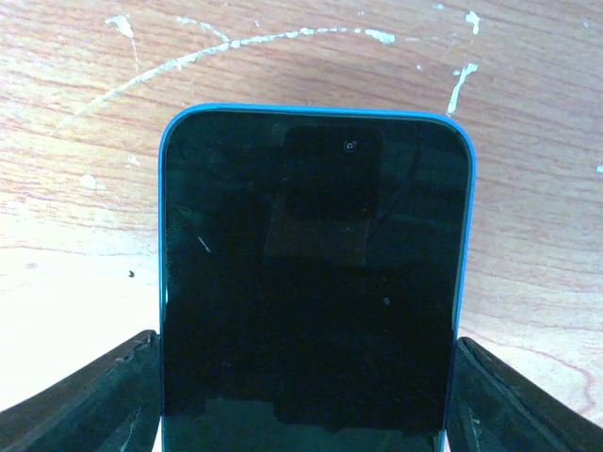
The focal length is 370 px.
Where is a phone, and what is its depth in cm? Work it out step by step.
Pixel: (316, 282)
Endpoints: (158, 277), (464, 277)
Apparent span = 464 - 158 = 306 px
Actual span ≈ 7.0 cm
Distance = focal length · actual span / apparent span = 370 · 7.0 / 306 = 8.5 cm
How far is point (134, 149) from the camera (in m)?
0.131
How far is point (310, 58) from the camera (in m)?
0.131
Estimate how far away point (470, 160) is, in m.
0.080
